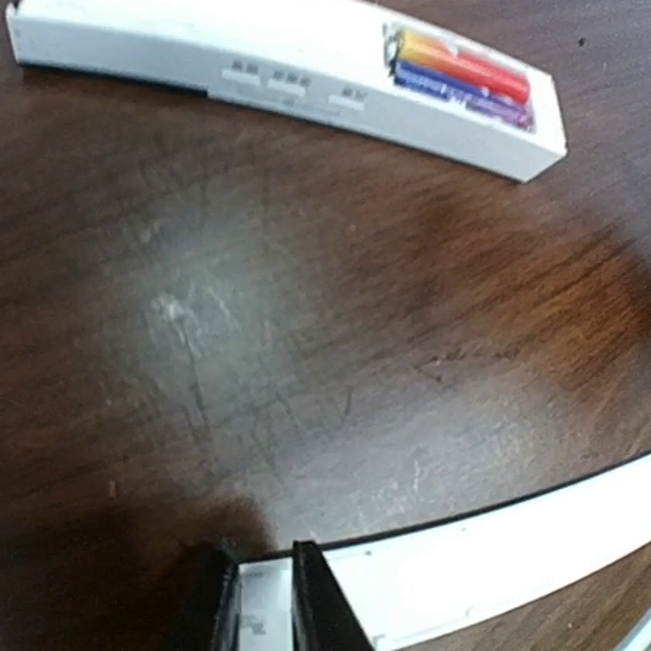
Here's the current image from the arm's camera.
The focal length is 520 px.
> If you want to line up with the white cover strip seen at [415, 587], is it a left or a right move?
It's right for the white cover strip seen at [415, 587].
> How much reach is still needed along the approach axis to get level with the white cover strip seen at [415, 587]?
Roughly 0.007 m ahead of the tips.
